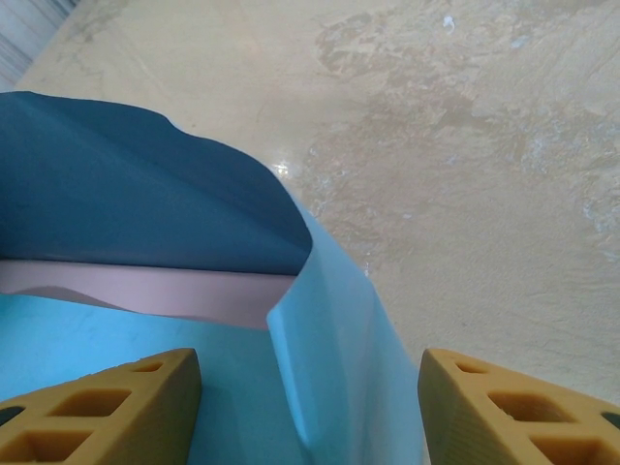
How far from the camera would you say the spot at (460, 207) is? Give it in inches. Leave out the unit.
9.9
The spot at (230, 277) and the spot at (460, 207): distance? Give it in inches. Leave out the unit.
7.5
From where the camera stands, is the spot at (179, 157) or the spot at (589, 176) closer?
spot at (179, 157)
distance camera the spot at (88, 162)
Give it in inches. Leave out the unit.
3.4
